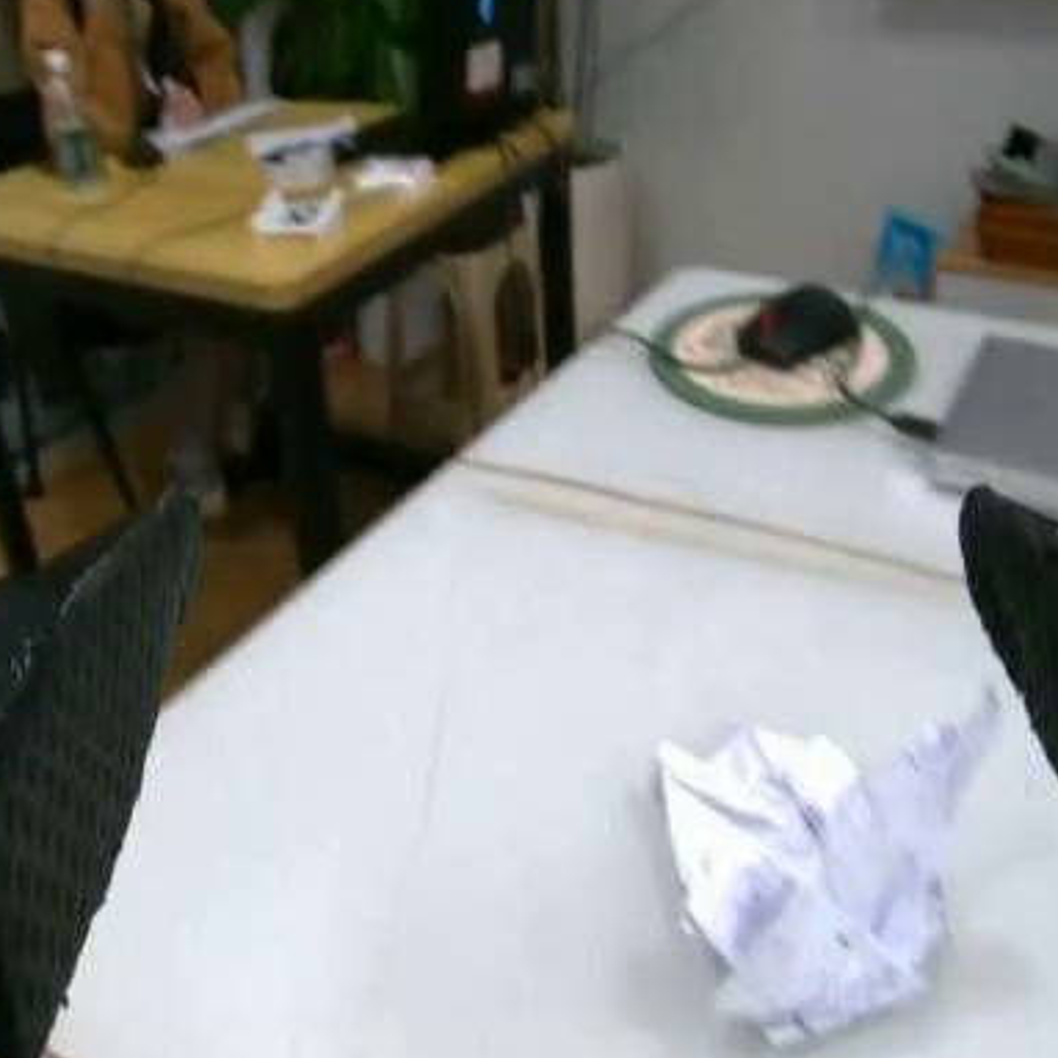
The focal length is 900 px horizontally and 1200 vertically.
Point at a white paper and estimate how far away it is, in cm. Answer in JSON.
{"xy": [846, 954], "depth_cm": 34.3}
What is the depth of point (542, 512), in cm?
62.4
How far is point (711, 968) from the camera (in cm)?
37.0
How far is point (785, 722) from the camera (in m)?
0.463
